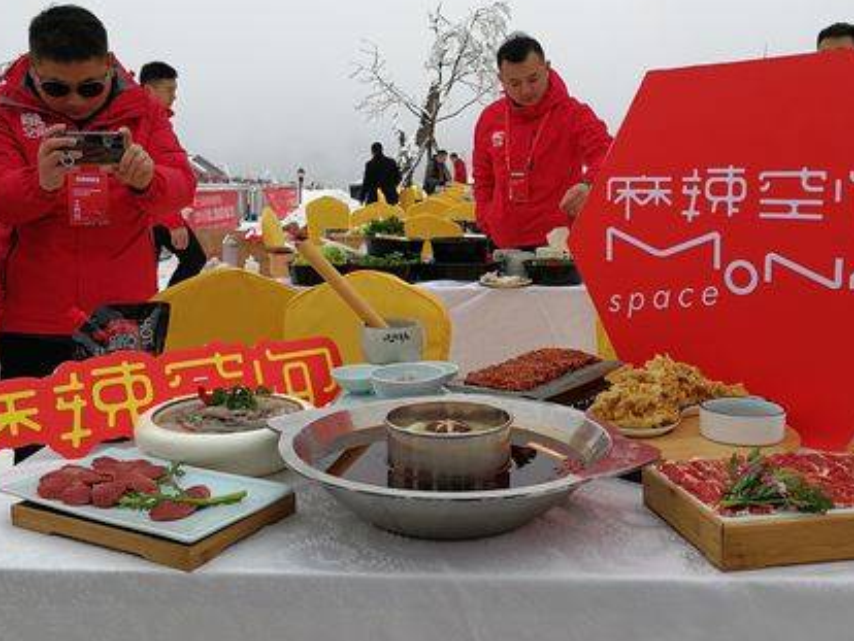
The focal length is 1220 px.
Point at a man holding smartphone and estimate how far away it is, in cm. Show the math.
Position in the image: (69, 194)
Edges: (19, 454), (81, 9)
Size in pixels = √((81 − 19)² + (454 − 9)²) = 449 px
True size ≈ 98.0 cm
Depth = focal length × true size / size in pixels = 1220 × 98.0 / 449 = 266.3 cm
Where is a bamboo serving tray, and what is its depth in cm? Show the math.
Position in the image: (145, 541)
Edges: (13, 522), (291, 514)
Size in pixels = √((291 − 13)² + (522 − 514)²) = 278 px
True size ≈ 31.9 cm
Depth = focal length × true size / size in pixels = 1220 × 31.9 / 278 = 140.0 cm
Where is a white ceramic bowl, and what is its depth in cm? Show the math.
Position in the image: (213, 444)
Edges: (135, 435), (277, 450)
Size in pixels = √((277 − 135)² + (450 − 435)²) = 143 px
True size ≈ 18.9 cm
Depth = focal length × true size / size in pixels = 1220 × 18.9 / 143 = 161.2 cm
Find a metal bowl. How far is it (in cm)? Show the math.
Position in the image: (456, 503)
Edges: (283, 458), (650, 462)
Size in pixels = √((650 − 283)² + (462 − 458)²) = 367 px
True size ≈ 42.7 cm
Depth = focal length × true size / size in pixels = 1220 × 42.7 / 367 = 141.9 cm
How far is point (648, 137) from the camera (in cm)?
199.5
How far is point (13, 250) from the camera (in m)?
2.710
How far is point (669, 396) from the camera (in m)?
1.784
